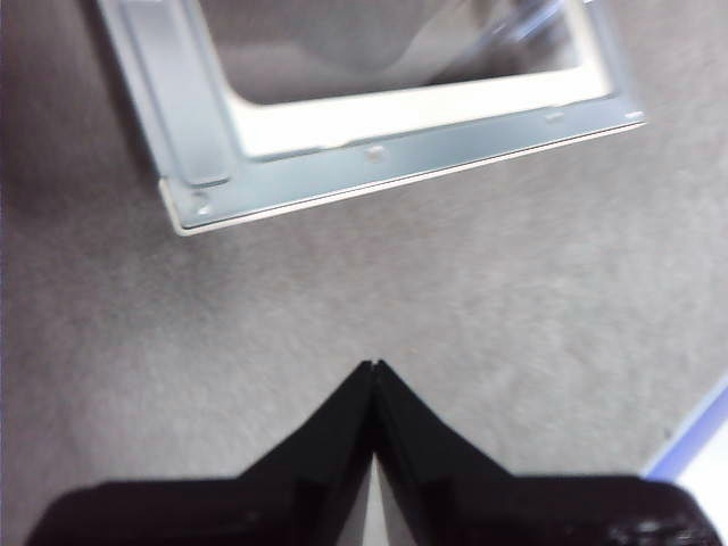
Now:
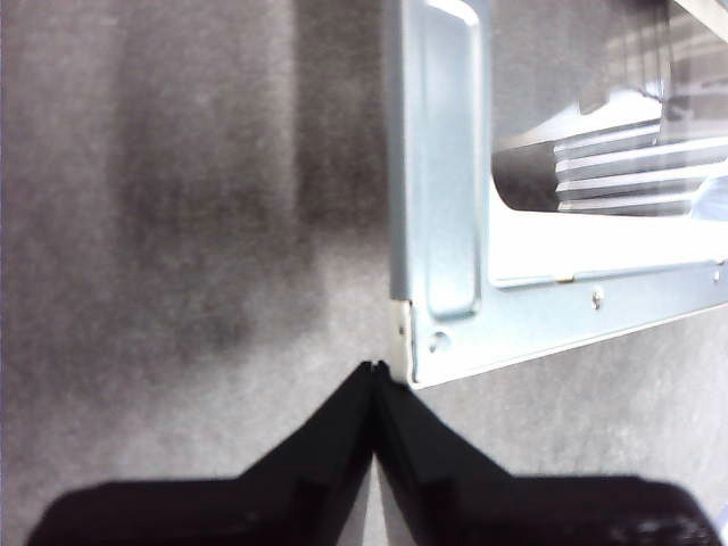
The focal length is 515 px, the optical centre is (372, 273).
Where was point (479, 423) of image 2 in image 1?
[368, 289]
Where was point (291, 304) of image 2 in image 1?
[149, 222]
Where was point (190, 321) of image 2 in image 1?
[69, 245]
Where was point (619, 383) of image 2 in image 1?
[537, 239]
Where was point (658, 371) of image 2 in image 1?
[590, 222]
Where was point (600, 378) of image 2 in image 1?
[508, 237]
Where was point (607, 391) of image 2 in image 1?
[523, 248]
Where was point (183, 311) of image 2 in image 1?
[61, 239]
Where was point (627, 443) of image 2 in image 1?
[567, 291]
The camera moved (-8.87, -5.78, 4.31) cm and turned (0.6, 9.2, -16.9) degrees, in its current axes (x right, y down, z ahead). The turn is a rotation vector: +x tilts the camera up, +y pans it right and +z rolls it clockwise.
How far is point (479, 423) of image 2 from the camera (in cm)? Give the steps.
Same point in image 1: (368, 289)
Lens distortion: small
Without the rotation = (368, 289) rotated by (-0.6, -9.2, 16.9) degrees = (280, 280)
Disparity in x = 280 - 479 = -199 px
Pixels from centre = 280 - 372 = -92 px
Depth = (focal length · move right - pixels from centre · move ahead) / disparity = (515 · (-8.87) - (-92) · 4.31) / (-199) = (-4568.05 - (-396.52)) / (-199) = -4171.53 / (-199) = 21.0 cm
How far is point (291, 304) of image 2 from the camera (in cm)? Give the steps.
Same point in image 1: (149, 222)
Lens distortion: small
Without the rotation = (149, 222) rotated by (-0.6, -9.2, 16.9) degrees = (71, 143)
Disparity in x = 71 - 291 = -220 px
Pixels from centre = 71 - 372 = -301 px
Depth = (focal length · move right - pixels from centre · move ahead) / disparity = (515 · (-8.87) - (-301) · 4.31) / (-220) = (-4568.05 - (-1297.31)) / (-220) = -3270.74 / (-220) = 14.9 cm
